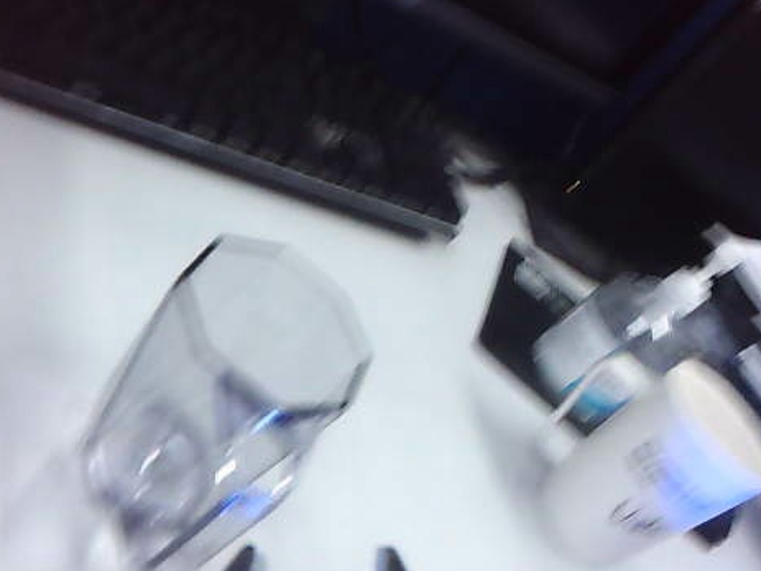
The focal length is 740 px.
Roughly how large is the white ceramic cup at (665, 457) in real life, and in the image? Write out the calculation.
Real size ≈ 14.5 cm
Edge pixels: (549, 523), (751, 410)
Size in pixels = √((751 - 549)² + (523 - 410)²) = 231 px
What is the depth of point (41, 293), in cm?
35.5
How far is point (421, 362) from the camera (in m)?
0.514
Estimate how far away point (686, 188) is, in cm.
81.9
